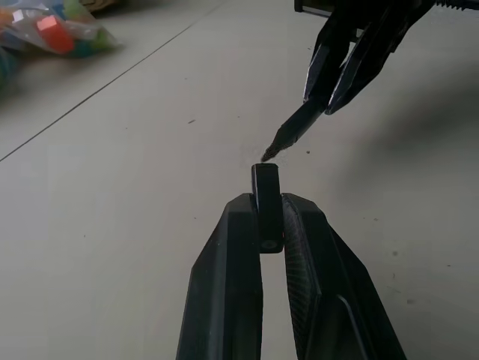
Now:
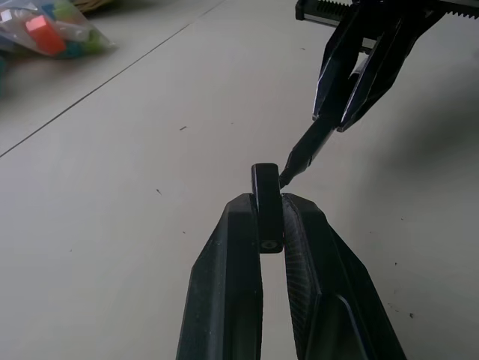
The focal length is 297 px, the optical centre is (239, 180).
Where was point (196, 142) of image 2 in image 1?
[200, 136]
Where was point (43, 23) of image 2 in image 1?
[54, 23]
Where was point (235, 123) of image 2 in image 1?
[237, 118]
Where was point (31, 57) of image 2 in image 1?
[41, 56]
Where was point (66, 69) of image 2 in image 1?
[75, 67]
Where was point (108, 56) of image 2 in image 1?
[116, 55]
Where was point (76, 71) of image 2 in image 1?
[85, 69]
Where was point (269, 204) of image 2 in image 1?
on the gripper
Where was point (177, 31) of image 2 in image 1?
[182, 30]
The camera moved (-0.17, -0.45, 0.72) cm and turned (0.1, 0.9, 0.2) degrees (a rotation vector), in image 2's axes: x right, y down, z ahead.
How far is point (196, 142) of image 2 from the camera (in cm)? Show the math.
Match in image 1: (200, 136)
Lens distortion: small
Without the rotation = (200, 136) rotated by (-0.1, -0.9, -0.2) degrees = (195, 137)
Shift in y = 137 − 142 = -5 px, too small to triangulate
Depth by eye ≈ 19.0 cm
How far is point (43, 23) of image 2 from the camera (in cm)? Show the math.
Match in image 1: (54, 23)
Lens distortion: small
Without the rotation = (54, 23) rotated by (-0.1, -0.9, -0.2) degrees = (47, 23)
Shift in x = 47 − 43 = 4 px, too small to triangulate
Depth by eye ≈ 26.7 cm
